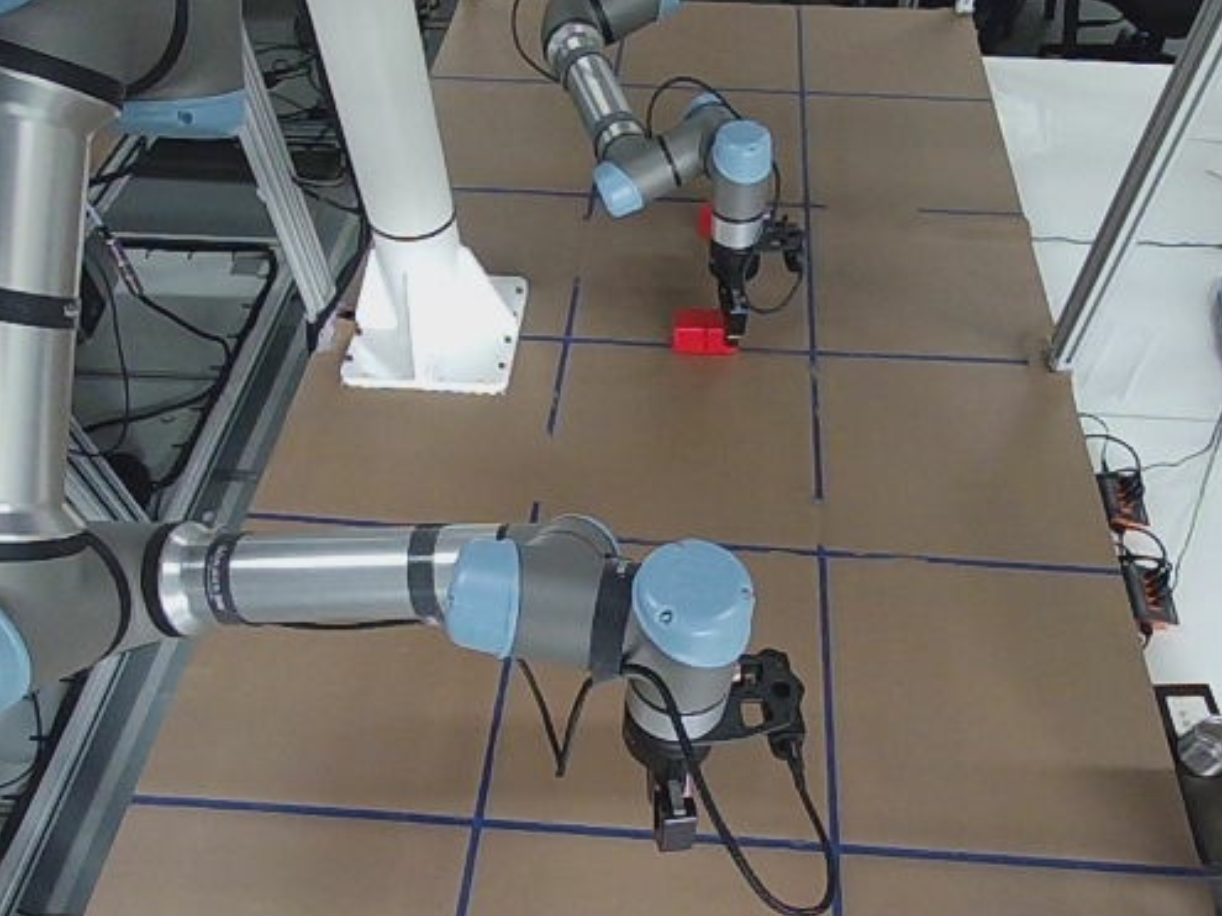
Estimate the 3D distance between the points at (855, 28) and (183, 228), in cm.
224.4
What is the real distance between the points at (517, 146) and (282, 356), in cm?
118.8
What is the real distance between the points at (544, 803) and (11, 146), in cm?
76.3
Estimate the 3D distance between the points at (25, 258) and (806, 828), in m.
0.870
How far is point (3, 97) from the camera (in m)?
0.529
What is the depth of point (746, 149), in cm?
118.0
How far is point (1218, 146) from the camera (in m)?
2.003
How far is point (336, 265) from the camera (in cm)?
141.9
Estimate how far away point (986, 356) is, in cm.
146.1
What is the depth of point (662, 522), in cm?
126.8
